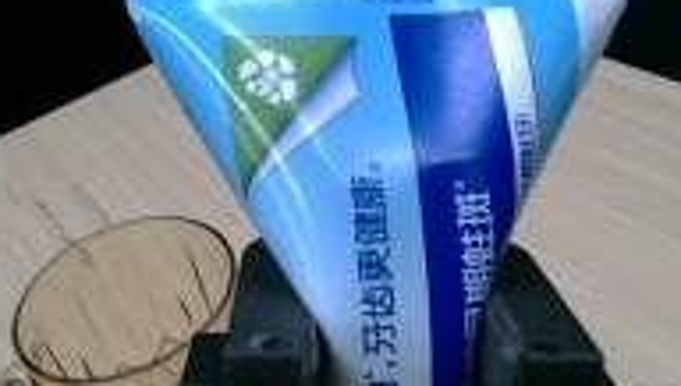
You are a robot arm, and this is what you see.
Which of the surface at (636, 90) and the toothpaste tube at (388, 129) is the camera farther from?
surface at (636, 90)
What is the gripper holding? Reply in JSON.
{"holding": "blue and white toothpaste tube"}
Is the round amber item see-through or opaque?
The round amber item is see-through.
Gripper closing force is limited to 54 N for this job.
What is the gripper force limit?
The gripper closing force limit is 54 N.
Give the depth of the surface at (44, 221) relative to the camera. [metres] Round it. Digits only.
0.47
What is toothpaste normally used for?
It is normally used with a toothbrush to clean teeth.
